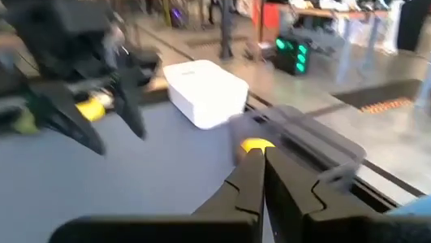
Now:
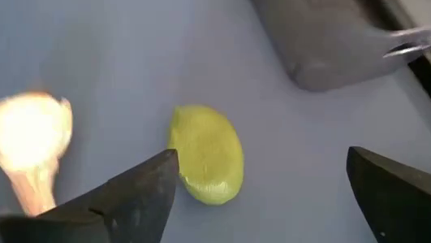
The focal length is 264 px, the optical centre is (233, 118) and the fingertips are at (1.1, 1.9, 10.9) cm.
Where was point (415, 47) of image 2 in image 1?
[342, 177]
